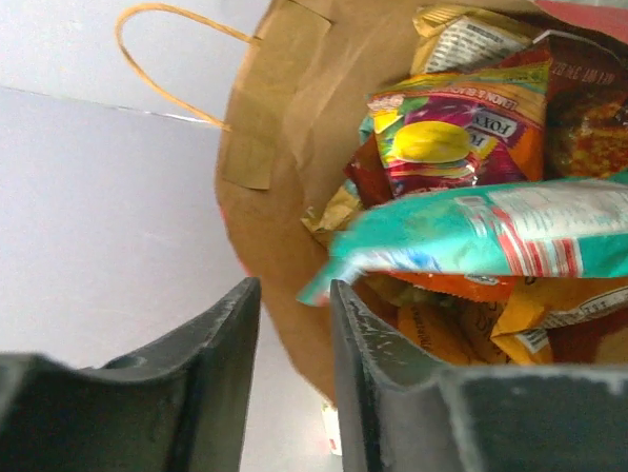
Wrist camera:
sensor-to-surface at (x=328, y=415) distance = 50.4 centimeters
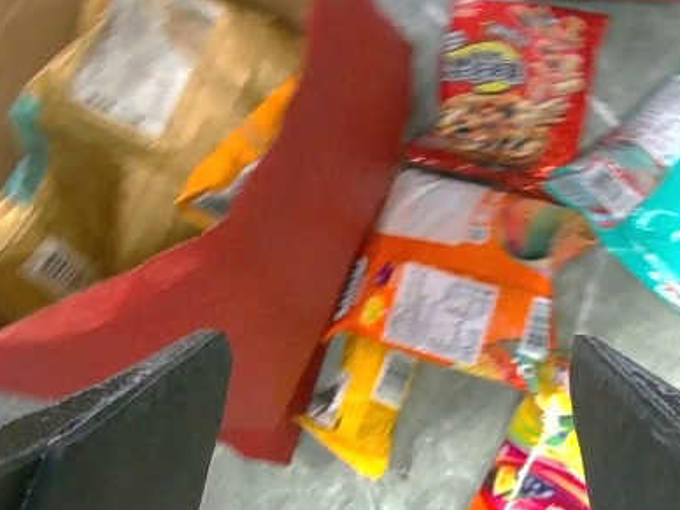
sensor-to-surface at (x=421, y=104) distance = 50.2 centimeters
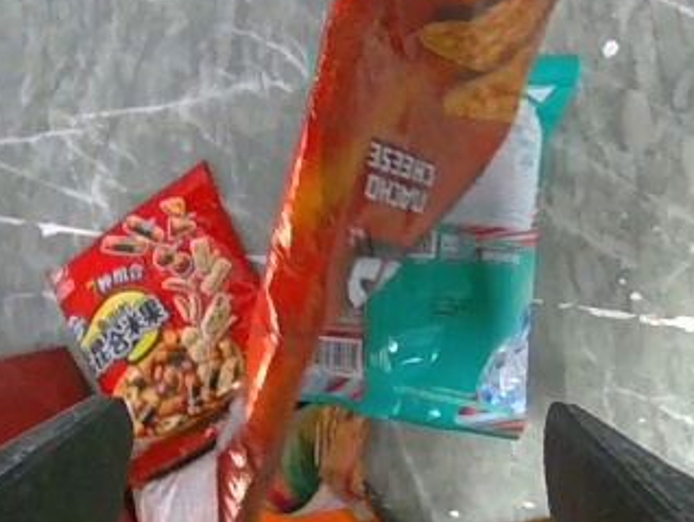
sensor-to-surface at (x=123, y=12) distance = 51.4 centimeters
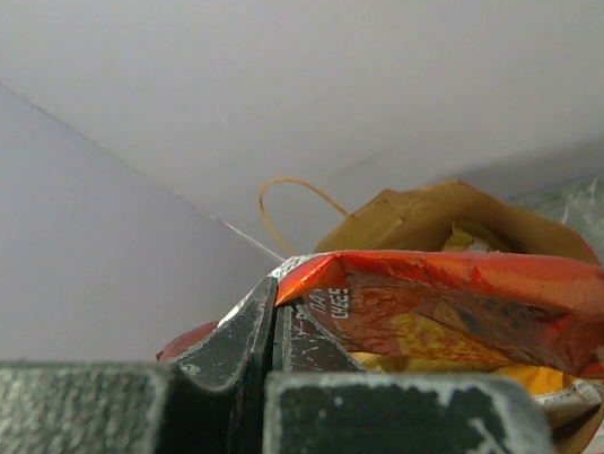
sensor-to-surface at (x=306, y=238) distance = 73.7 centimeters
